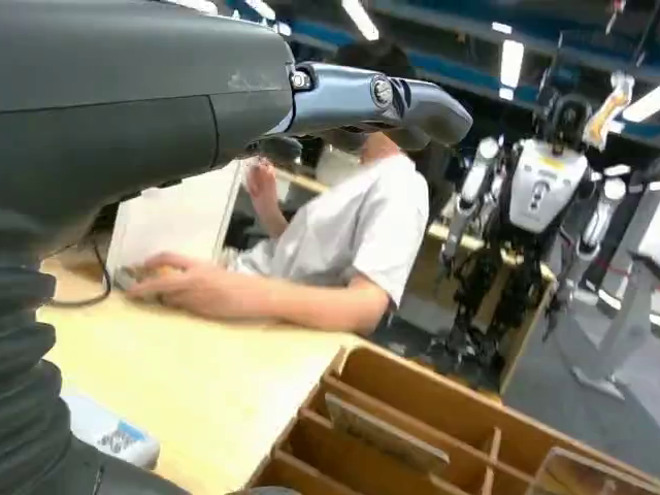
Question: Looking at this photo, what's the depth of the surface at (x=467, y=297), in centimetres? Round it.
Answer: 203 centimetres

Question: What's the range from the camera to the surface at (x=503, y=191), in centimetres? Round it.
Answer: 187 centimetres

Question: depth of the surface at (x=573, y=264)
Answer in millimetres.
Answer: 1807 millimetres

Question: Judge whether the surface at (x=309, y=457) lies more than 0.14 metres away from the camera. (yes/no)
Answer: yes

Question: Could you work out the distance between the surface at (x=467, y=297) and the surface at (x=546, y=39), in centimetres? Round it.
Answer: 208 centimetres

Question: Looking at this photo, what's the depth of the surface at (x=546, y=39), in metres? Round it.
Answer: 2.95 metres

